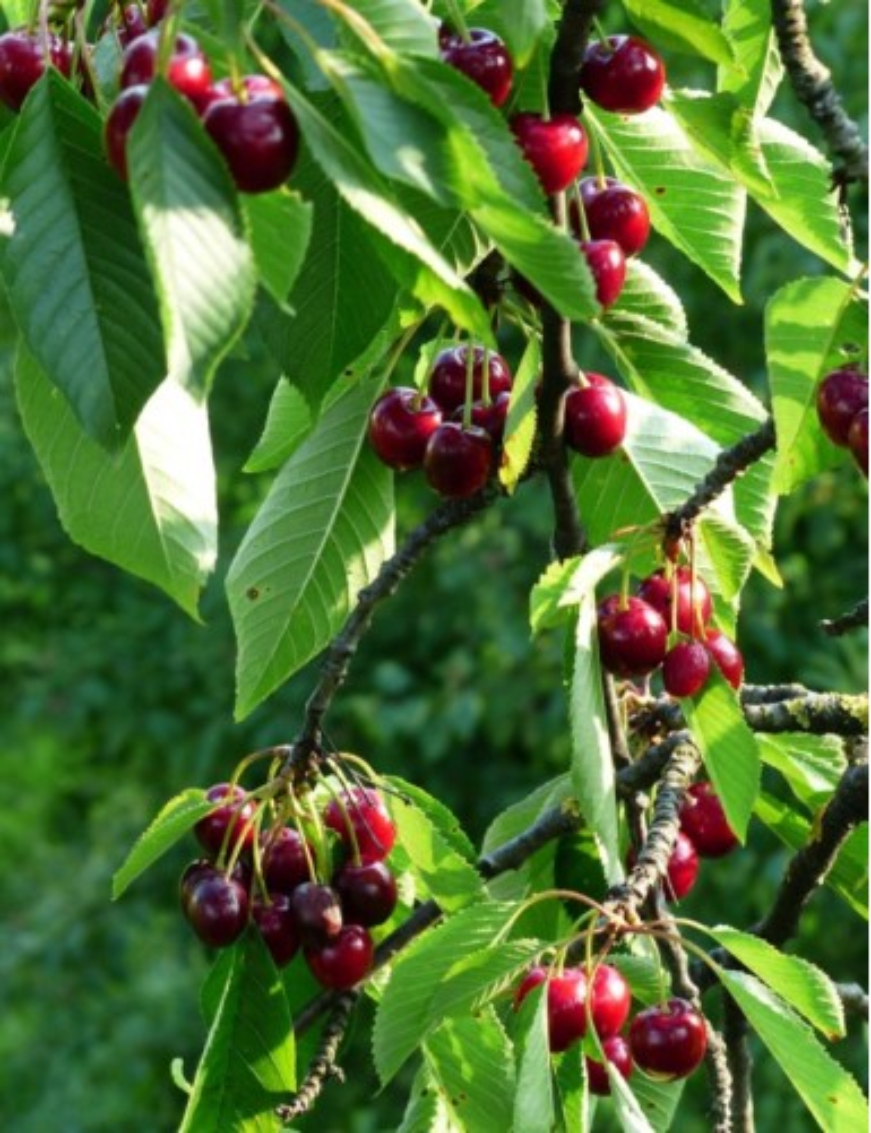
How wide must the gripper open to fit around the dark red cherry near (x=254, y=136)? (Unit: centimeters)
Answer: 2.3 cm
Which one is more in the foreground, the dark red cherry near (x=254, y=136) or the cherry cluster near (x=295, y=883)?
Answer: the dark red cherry
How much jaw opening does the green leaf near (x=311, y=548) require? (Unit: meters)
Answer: 0.040 m
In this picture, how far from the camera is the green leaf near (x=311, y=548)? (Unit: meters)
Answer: 1.112 m
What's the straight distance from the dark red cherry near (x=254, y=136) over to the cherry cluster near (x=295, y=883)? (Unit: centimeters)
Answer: 34.1 cm
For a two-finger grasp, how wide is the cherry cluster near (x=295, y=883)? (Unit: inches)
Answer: 2.5 in
